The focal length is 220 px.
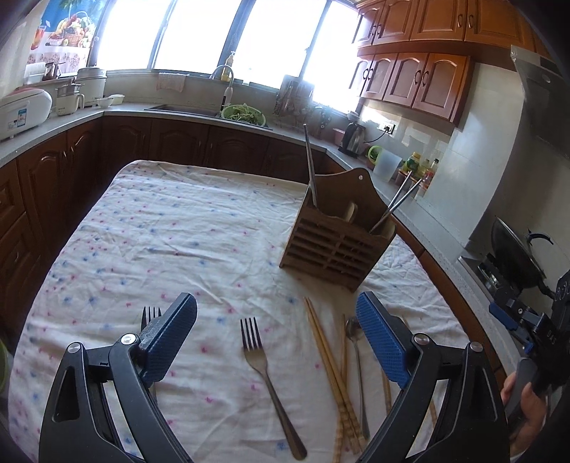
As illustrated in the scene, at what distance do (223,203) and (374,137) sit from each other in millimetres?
1671

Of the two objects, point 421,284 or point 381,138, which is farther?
point 381,138

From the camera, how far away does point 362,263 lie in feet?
1.073

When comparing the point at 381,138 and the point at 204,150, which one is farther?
the point at 381,138

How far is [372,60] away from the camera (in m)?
1.187

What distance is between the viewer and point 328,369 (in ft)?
0.733

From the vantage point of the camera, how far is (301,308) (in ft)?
0.980

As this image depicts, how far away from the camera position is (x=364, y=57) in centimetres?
128.1

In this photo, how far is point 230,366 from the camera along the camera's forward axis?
0.659ft

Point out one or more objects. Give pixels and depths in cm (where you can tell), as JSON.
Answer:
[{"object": "fork", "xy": [262, 370], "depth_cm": 20.8}, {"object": "wok", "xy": [517, 260]}, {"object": "wooden utensil holder", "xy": [337, 239], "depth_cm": 31.2}, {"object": "sink", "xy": [185, 109]}, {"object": "white spotted cloth", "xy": [171, 232], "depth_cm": 34.3}, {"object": "spoon", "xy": [358, 369], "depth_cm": 23.3}]

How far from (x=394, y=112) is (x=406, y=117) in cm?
10.5

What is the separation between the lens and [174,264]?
0.952ft

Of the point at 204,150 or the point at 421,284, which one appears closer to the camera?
the point at 421,284

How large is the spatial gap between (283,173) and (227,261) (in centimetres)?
110.5

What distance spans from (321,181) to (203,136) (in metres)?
1.030

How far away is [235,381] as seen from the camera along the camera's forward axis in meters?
0.188

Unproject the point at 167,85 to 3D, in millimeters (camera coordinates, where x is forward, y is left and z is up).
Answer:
(1269, 820, 1145)

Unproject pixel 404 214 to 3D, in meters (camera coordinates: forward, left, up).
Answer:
(0.672, -0.458, 0.069)
